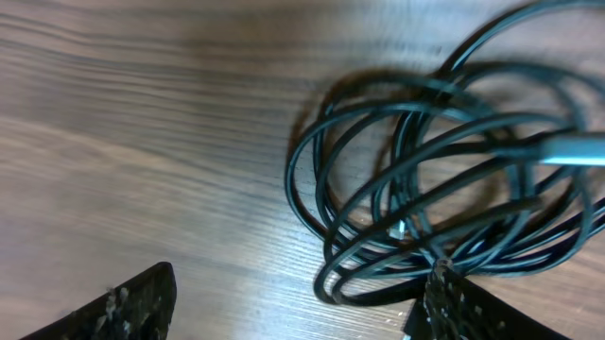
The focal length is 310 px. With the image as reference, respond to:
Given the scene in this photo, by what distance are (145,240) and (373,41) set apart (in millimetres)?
182

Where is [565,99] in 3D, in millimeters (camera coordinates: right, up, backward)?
(118, 32, -137)

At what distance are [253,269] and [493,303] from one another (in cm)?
16.1

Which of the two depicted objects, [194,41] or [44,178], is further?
[44,178]

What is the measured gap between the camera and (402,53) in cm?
13.4

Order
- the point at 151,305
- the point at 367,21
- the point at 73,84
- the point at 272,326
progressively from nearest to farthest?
the point at 151,305
the point at 367,21
the point at 73,84
the point at 272,326

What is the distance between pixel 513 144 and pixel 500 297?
111 mm

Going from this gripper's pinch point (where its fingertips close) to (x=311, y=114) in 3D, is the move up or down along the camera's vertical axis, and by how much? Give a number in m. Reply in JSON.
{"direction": "up", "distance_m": 0.061}

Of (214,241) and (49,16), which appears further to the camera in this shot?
(214,241)

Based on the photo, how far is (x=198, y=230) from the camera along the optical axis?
0.633 feet

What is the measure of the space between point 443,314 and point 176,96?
14.4 centimetres

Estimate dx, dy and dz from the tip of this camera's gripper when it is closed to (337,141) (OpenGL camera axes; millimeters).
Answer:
(18, 49, -60)

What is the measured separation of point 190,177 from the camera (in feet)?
0.570

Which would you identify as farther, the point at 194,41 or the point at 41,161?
the point at 41,161

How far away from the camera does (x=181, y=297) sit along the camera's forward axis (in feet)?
0.740

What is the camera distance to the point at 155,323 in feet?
0.276

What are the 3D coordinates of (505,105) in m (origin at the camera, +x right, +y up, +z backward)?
(0.093, 0.030, -0.141)

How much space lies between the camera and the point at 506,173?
0.156 metres

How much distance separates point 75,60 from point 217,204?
101 mm

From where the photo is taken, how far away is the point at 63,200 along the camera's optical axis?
7.50 inches

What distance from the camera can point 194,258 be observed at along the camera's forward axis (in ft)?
0.673

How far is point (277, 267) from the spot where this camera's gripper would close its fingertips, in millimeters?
112

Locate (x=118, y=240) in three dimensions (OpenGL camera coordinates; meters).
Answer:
(-0.123, -0.046, -0.203)

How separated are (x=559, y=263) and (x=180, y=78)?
229 mm

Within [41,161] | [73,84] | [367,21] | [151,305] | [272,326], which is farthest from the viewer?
[272,326]

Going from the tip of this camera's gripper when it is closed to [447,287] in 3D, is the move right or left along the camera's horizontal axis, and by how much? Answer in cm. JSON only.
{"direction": "right", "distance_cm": 4.0}

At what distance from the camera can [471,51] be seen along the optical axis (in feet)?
0.430
